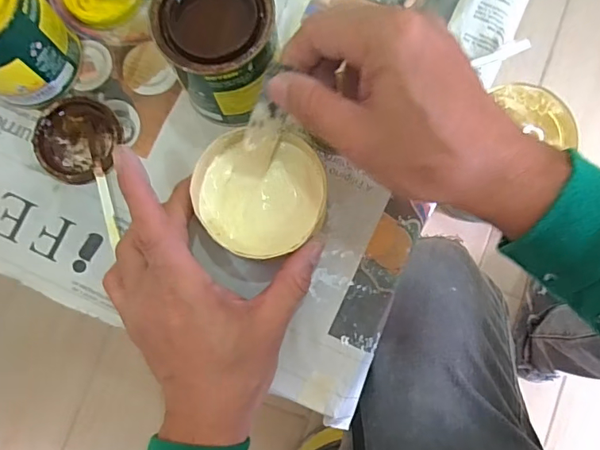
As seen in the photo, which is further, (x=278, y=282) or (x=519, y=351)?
(x=519, y=351)

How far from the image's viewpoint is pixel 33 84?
1.101 ft

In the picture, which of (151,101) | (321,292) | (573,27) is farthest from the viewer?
(573,27)

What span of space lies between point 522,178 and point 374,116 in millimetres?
75

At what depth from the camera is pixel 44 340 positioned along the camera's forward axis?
0.87 m

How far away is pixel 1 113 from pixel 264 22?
0.21m

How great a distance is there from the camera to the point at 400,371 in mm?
428

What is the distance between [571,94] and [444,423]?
734 millimetres

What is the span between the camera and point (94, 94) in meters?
0.36

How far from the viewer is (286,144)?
0.32 metres

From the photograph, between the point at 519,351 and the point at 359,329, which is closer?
the point at 359,329

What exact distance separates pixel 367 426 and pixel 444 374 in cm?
8.7

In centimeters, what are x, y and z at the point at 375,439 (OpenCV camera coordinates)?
(6.9, 19.7, 41.7)

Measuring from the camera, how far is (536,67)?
0.90 m

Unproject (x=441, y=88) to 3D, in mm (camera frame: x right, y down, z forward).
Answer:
(64, -60, 217)

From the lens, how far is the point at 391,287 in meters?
0.33

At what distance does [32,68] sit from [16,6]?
1.51 inches

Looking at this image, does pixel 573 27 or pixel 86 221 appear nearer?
pixel 86 221

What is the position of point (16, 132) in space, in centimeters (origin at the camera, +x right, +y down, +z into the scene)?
(-20.5, -6.6, 35.8)

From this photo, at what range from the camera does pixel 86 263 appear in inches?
13.35

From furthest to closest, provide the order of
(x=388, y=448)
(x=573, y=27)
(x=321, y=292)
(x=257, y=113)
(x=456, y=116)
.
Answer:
(x=573, y=27)
(x=388, y=448)
(x=321, y=292)
(x=257, y=113)
(x=456, y=116)

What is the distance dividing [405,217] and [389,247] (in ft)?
0.08

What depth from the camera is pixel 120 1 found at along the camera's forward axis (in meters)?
0.37
